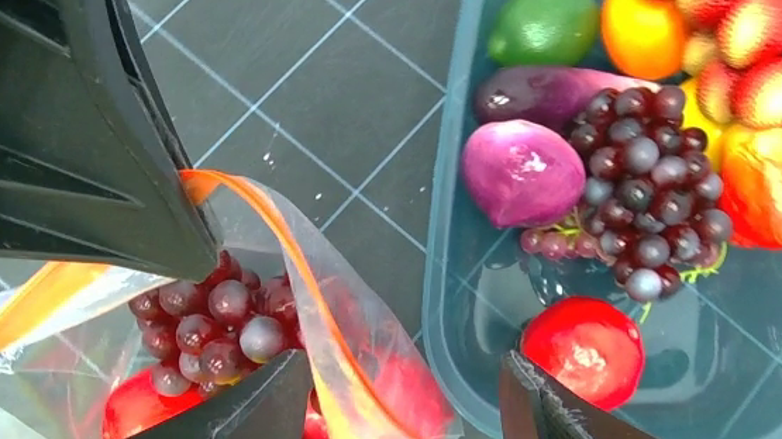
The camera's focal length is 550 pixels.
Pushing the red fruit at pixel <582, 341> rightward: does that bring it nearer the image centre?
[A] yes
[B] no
[B] no
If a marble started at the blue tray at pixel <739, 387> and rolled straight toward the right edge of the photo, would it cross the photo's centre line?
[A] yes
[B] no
[B] no
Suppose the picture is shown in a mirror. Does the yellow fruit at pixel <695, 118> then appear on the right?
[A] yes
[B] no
[B] no
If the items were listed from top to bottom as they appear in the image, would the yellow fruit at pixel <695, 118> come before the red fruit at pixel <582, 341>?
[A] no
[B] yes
[B] yes
